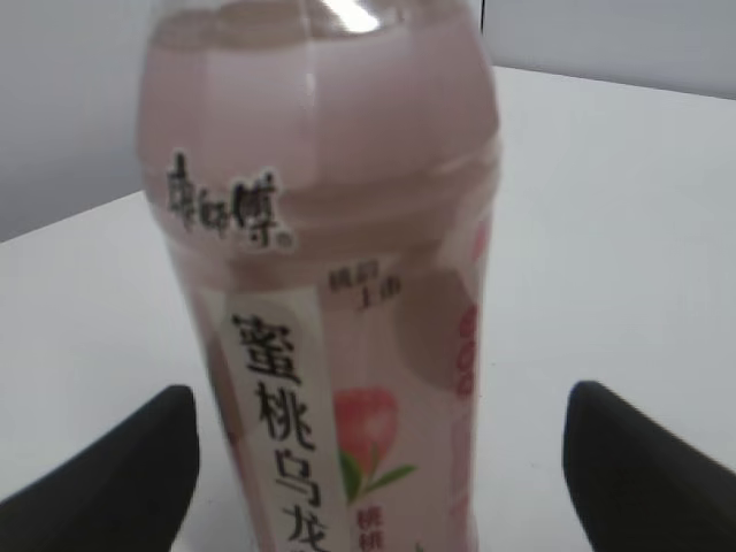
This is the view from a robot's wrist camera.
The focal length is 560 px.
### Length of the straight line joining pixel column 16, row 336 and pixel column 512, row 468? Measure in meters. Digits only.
0.220

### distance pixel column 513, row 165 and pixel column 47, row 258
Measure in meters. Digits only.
0.292

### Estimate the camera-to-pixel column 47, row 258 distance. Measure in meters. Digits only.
0.313

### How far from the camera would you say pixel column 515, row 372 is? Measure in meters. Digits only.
0.224

